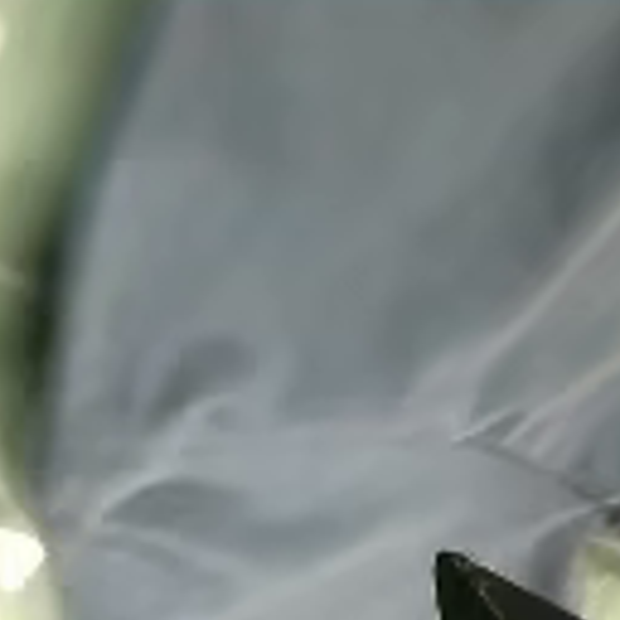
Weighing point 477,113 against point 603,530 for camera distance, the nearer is point 477,113.
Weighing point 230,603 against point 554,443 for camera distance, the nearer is point 230,603.
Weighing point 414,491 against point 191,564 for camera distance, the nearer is point 191,564.
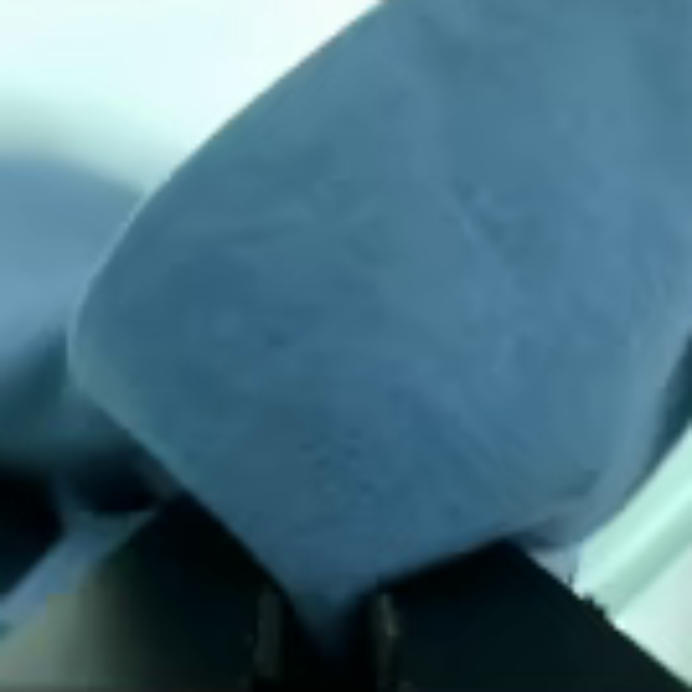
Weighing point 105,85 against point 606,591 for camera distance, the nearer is point 105,85.
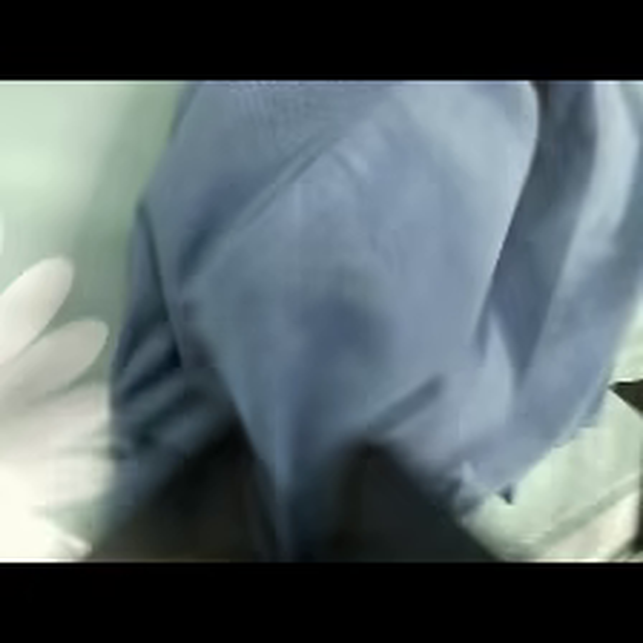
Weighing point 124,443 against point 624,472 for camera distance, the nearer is point 124,443.
